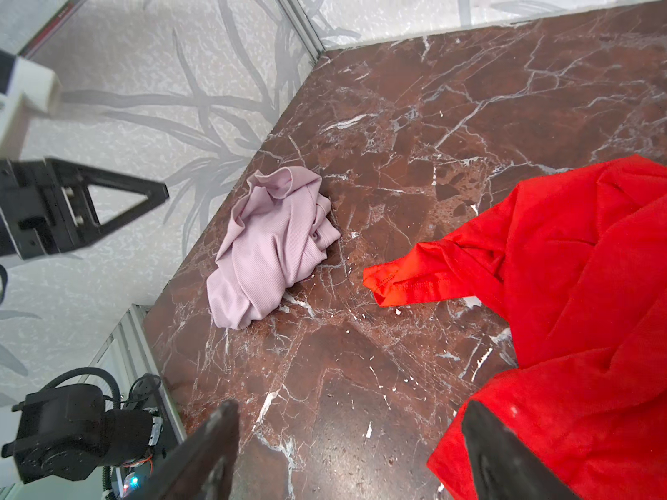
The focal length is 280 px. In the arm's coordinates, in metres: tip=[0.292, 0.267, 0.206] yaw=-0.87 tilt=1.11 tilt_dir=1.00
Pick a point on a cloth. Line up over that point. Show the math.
Cloth: at (281, 231)
Going straight down, the gripper lands at: (461, 426)
Offset right in the picture ~ -0.177 m
Offset up in the picture ~ 0.216 m
Picture right, in the arm's axes = (cos(yaw), sin(yaw)) = (cos(-0.87), sin(-0.87)) = (0.645, -0.764)
Picture up, in the arm's axes = (-sin(yaw), cos(yaw)) = (0.764, 0.645)
Move = offset right * picture right + offset up * picture up = -0.177 * (0.645, -0.764) + 0.216 * (0.764, 0.645) = (0.051, 0.275) m
Goal = tip + move = (0.292, 0.267) + (0.051, 0.275) = (0.343, 0.542) m
Distance to move = sqrt(0.051**2 + 0.275**2) = 0.280 m
Already lined up (within 0.02 m)? 0.280 >= 0.02, so no
